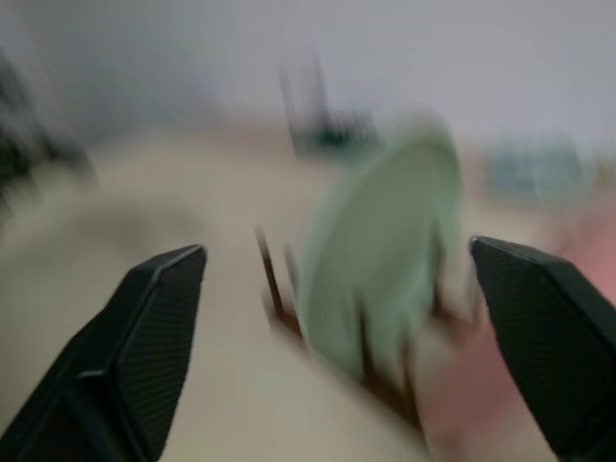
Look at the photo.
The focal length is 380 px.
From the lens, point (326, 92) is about 77.5cm away.
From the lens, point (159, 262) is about 8.0cm away.
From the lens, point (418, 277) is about 33.3cm away.
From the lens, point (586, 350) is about 6.2cm away.
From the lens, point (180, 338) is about 7.9cm away.
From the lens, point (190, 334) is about 8.5cm away.
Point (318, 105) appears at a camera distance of 79.8cm.
